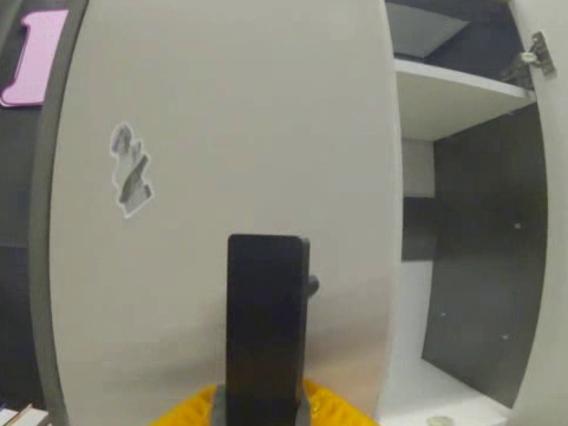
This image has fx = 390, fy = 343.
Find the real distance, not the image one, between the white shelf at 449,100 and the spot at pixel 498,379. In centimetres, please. 39.5 cm.
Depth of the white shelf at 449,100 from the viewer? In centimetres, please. 39.9 cm.
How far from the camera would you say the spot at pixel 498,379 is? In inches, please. 14.9 in.
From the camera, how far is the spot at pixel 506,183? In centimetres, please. 42.0 cm.
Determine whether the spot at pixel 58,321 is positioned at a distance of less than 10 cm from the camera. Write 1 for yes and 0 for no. 0
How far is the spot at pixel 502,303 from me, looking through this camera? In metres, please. 0.408 m.
